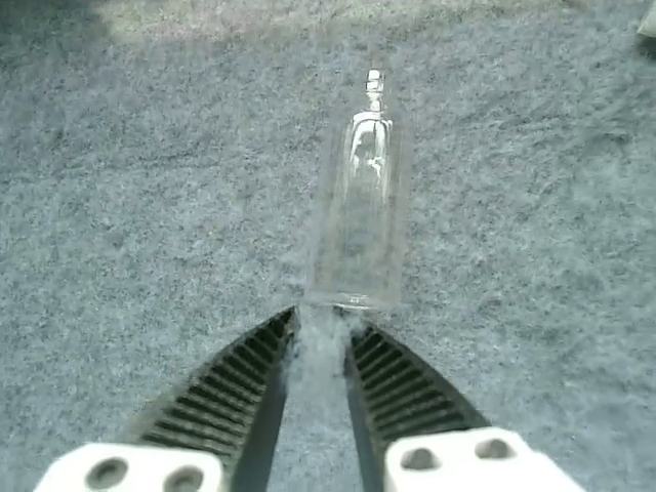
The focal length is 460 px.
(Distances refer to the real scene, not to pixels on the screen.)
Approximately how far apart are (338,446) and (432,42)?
0.667 ft

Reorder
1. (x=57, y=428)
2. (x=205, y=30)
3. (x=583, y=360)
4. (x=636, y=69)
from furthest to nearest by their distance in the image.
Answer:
(x=205, y=30) → (x=57, y=428) → (x=636, y=69) → (x=583, y=360)

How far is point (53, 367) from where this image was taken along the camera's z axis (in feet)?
0.802

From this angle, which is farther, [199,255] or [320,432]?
[199,255]

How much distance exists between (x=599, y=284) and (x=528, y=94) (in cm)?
9.4

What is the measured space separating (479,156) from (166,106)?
0.175 m

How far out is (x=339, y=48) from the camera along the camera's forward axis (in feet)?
0.824

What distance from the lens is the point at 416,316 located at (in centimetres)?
21.2

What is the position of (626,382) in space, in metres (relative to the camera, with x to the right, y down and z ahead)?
(0.122, 0.057, 0.189)

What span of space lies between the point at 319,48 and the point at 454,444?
0.228 metres

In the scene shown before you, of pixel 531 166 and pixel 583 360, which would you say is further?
pixel 531 166

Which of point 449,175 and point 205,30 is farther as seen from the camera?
point 205,30

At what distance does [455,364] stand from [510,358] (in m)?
0.023

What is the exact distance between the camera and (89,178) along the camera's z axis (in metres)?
0.266

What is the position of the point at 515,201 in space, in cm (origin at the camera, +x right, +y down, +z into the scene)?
(8.6, -2.0, 21.4)

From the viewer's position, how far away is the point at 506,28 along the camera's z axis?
234 mm

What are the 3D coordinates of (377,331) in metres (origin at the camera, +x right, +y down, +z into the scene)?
(0.012, 0.022, 0.118)

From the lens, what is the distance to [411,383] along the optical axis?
9.6 centimetres

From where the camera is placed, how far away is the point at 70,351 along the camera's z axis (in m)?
0.245

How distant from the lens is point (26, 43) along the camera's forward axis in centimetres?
30.1

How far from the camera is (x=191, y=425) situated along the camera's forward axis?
8.5cm

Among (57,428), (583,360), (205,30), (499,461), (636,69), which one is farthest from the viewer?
(205,30)

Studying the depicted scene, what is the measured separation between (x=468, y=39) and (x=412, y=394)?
0.204m
